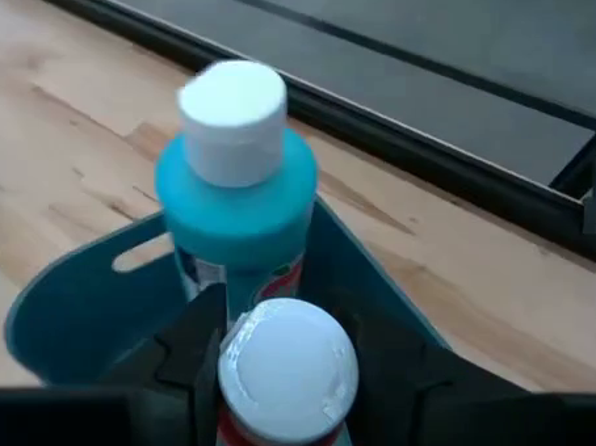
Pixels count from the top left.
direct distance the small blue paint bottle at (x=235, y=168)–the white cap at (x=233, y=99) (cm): 1.7
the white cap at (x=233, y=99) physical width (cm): 2.5
